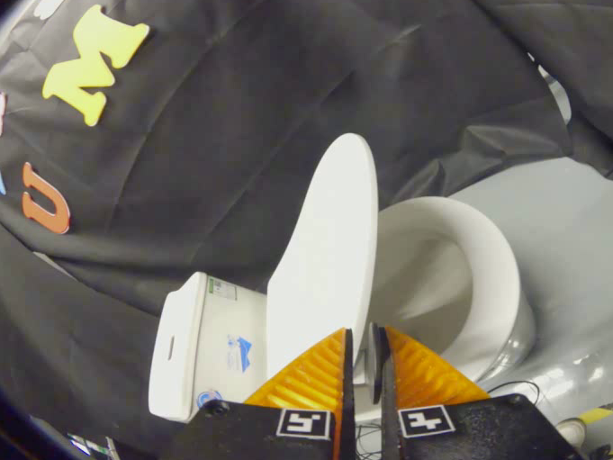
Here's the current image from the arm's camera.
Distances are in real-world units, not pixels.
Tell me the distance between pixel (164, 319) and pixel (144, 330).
around 757 mm

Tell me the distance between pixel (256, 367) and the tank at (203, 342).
around 111 mm

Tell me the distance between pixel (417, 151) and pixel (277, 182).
around 466 mm

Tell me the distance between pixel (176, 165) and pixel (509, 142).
around 1024 mm

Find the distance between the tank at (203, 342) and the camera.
around 474 mm

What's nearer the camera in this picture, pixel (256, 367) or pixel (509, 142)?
pixel (256, 367)

